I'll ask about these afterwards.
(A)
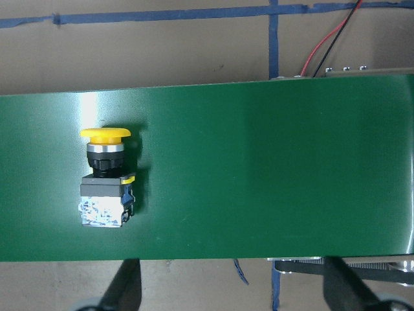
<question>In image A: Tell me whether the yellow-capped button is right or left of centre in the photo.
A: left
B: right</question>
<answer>A</answer>
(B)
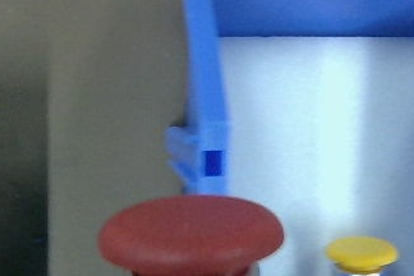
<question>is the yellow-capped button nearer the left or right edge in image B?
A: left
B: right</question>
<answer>B</answer>
